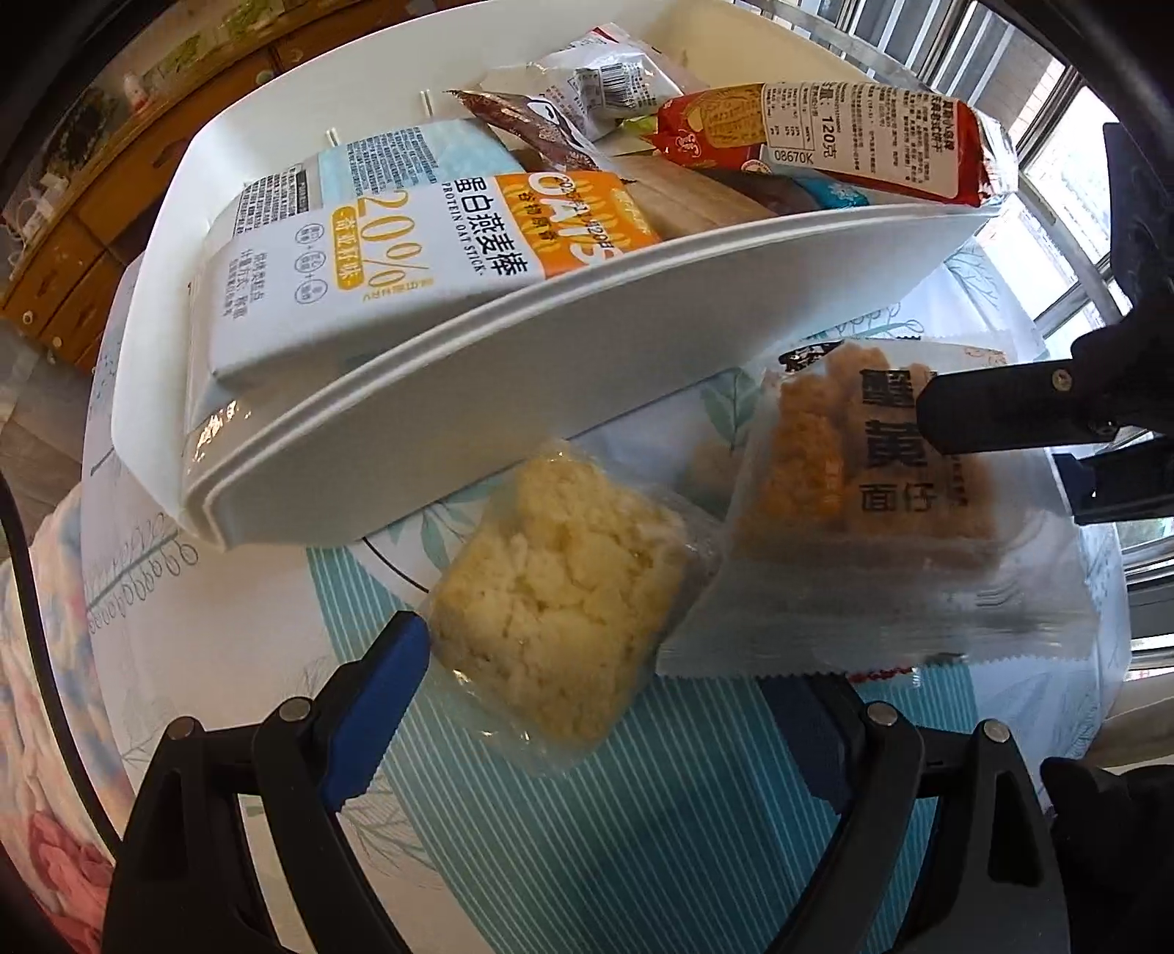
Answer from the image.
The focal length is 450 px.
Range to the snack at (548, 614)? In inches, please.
4.3 inches, roughly.

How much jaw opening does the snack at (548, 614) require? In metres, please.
0.057 metres, roughly.

